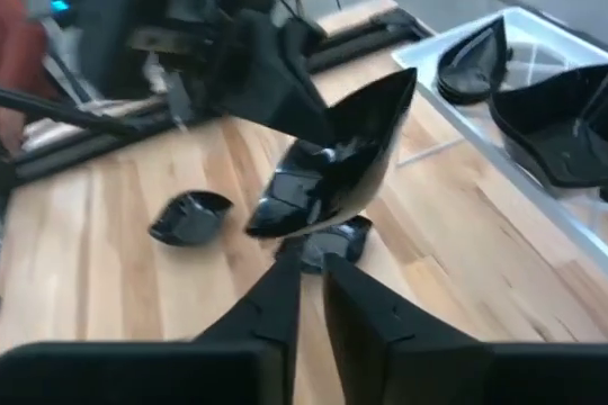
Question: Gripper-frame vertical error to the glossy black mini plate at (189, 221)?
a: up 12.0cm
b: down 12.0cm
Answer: b

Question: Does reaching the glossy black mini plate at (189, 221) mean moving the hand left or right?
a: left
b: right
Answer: a

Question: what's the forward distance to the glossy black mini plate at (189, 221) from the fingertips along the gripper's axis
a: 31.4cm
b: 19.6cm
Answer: a

